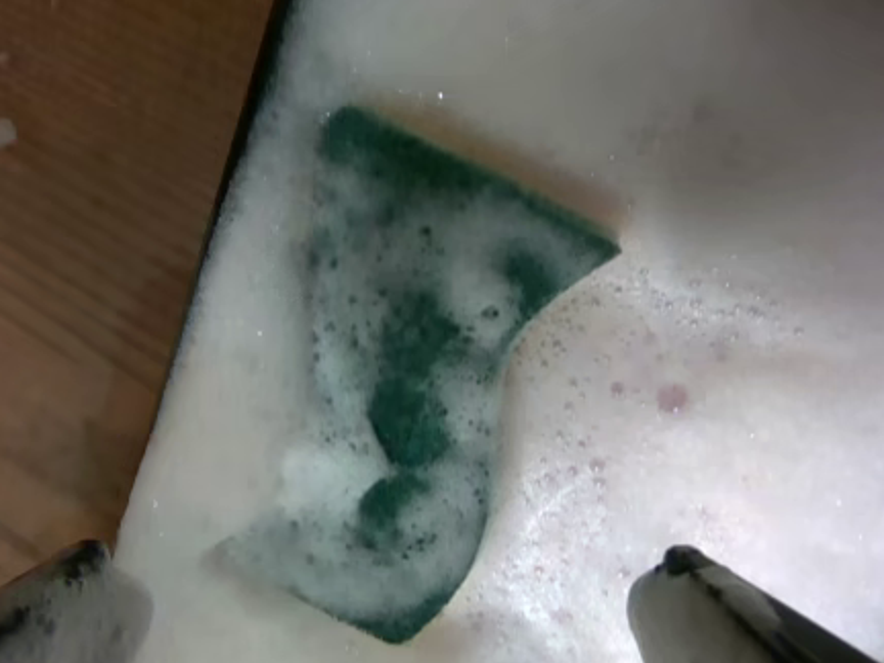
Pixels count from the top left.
required lateral move for the foamy sponge	Right.
remaining fingertip advance to the foamy sponge	8.2 centimetres.
up-down alignment to the foamy sponge, tool frame	2.2 centimetres up.
